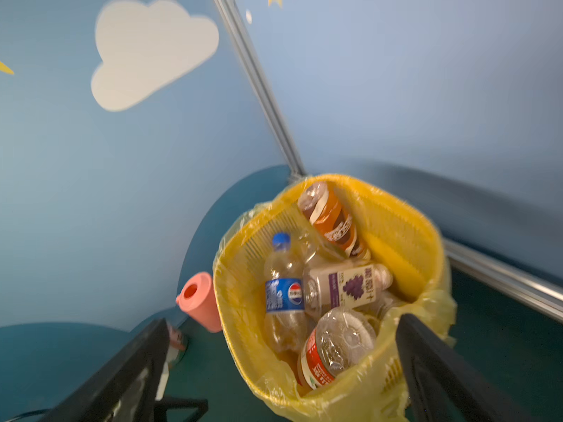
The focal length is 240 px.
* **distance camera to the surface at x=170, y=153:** 56.3 cm
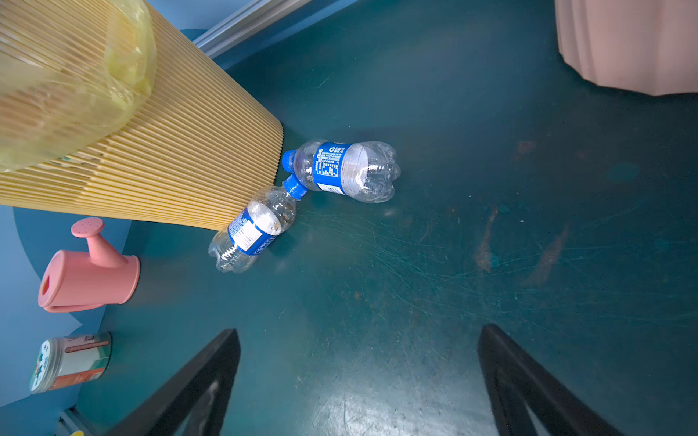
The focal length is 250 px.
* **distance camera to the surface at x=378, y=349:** 26.1 cm
